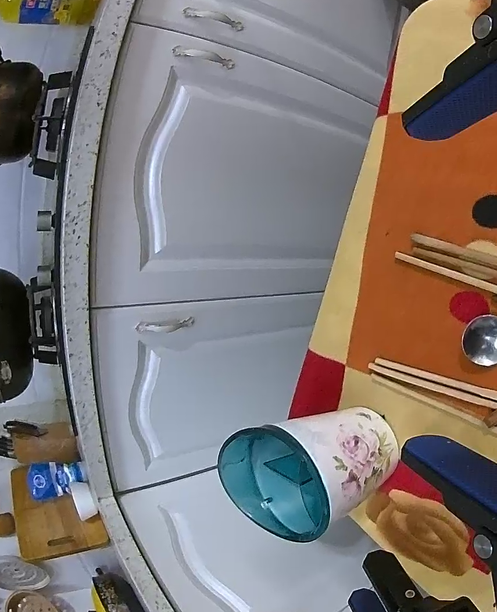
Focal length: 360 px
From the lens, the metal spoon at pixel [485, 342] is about 21.9 cm away.
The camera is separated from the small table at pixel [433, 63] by 23.9 cm.
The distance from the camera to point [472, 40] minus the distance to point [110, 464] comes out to -45.7 cm.
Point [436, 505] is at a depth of 27.8 cm.
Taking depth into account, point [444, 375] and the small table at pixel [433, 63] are 28.6 cm apart.
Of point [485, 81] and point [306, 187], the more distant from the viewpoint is point [306, 187].
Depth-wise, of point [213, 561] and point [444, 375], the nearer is point [444, 375].
